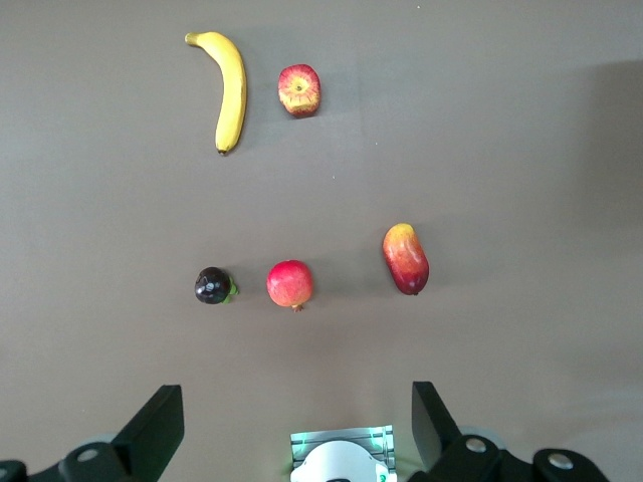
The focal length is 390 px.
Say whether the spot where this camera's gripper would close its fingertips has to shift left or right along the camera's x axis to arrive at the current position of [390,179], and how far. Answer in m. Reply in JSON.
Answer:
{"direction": "right", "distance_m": 0.121}

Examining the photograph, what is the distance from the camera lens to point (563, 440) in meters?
0.744

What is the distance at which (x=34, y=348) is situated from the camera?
71.4 cm

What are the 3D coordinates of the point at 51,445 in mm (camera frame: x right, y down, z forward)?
(-531, 389, 751)

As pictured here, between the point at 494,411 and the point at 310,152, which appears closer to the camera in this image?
the point at 310,152

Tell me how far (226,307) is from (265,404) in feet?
0.662

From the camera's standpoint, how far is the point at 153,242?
0.677 meters

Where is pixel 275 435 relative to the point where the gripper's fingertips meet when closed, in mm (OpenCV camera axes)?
(-84, 303, 580)

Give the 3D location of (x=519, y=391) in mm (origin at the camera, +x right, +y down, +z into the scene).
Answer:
(367, 274, 725)

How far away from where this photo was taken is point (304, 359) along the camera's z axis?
71.6cm

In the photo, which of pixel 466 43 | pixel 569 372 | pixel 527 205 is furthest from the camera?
pixel 569 372

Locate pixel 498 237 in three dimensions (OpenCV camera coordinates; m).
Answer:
(0.302, -0.014, 0.672)

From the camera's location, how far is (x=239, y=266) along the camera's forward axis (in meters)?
0.684

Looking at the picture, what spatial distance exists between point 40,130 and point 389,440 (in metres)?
0.831

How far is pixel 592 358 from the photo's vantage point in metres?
0.713

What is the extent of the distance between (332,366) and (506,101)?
0.545m

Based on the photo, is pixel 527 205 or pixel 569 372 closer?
pixel 527 205

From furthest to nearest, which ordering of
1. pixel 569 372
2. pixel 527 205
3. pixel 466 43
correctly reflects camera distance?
pixel 569 372
pixel 527 205
pixel 466 43

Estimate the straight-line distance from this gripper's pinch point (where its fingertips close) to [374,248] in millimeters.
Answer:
525

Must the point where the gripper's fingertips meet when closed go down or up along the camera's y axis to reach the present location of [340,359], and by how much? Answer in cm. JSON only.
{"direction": "down", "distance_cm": 14.8}

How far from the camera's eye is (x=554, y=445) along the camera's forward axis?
74.6cm

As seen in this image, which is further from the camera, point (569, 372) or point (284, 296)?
point (569, 372)

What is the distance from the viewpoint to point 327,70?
2.050 feet

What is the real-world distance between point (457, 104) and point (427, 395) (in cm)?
59.9

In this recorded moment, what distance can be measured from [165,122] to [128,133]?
6.6cm

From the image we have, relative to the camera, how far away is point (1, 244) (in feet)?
2.226
